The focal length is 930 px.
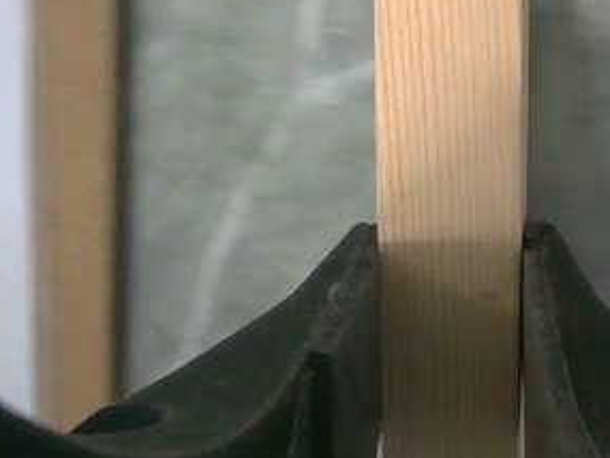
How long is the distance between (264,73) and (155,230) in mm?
38

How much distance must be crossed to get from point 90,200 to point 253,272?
0.03 meters

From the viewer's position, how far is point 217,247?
176mm

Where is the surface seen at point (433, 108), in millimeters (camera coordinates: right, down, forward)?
(18, -17, 128)

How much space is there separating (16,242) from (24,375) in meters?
0.03

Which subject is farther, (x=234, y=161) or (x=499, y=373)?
(x=234, y=161)

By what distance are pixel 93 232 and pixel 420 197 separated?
7.3cm

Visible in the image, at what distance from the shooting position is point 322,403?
87 millimetres

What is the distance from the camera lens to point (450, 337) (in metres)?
0.14

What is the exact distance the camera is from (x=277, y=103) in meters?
0.16

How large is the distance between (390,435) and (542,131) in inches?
2.06

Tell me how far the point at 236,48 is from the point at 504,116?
2.20 inches

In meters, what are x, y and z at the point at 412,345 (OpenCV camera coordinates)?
(0.016, 0.017, 0.139)

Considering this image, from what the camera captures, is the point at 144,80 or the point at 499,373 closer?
the point at 499,373

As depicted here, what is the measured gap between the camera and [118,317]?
0.19 metres

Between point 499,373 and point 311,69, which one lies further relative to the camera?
point 311,69

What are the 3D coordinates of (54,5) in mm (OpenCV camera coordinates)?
(-43, -39, 170)

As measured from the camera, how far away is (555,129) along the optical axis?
0.469ft

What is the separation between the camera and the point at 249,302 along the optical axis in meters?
0.18

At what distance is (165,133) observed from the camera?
0.17 metres

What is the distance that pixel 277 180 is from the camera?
16.7cm
